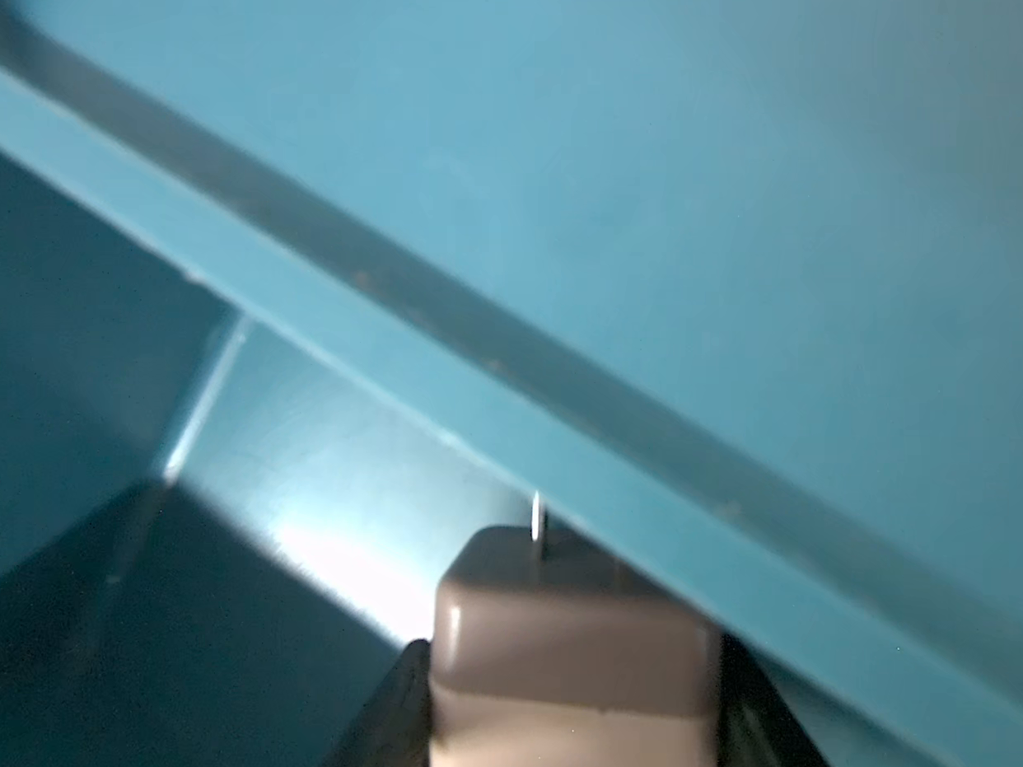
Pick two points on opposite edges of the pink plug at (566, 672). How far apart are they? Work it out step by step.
Physical span ~ 3.8 cm
Opposite edges: (430, 672), (720, 672)
Span in pixels = 720 - 430 = 290 px
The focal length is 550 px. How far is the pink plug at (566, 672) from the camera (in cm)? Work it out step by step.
Distance = focal length * physical span / span in pixels = 550 * 3.8 / 290 = 7.2 cm
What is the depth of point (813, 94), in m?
0.047
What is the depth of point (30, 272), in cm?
8.2
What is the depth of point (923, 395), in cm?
4.5
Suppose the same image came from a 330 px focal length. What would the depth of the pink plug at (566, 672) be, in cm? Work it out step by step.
Distance = focal length * physical span / span in pixels = 330 * 3.8 / 290 = 4.3 cm
